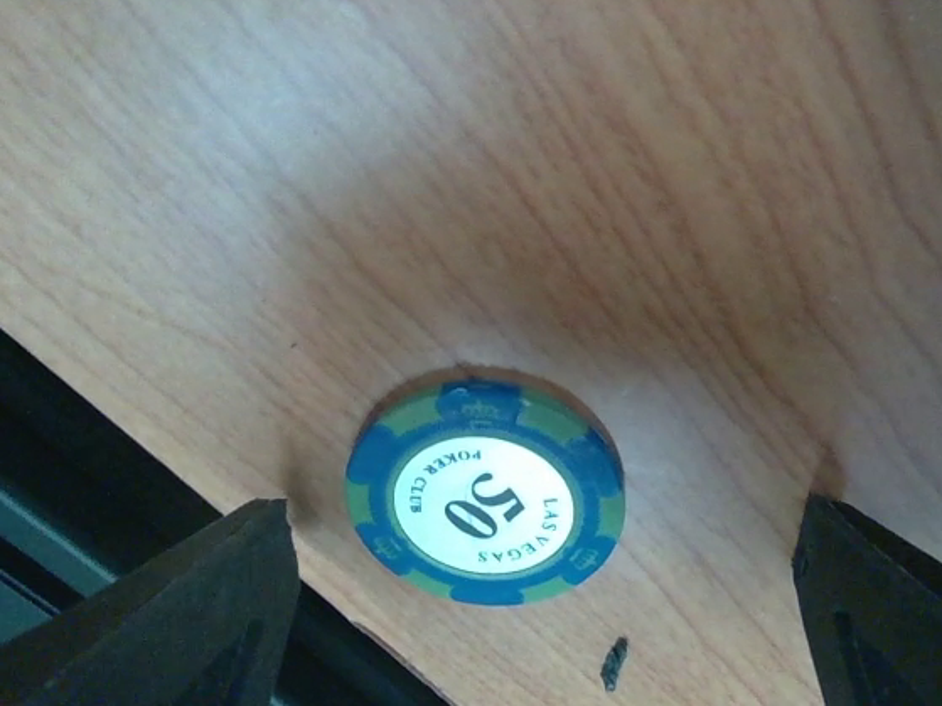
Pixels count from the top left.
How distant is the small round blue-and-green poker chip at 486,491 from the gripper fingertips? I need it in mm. 12 millimetres
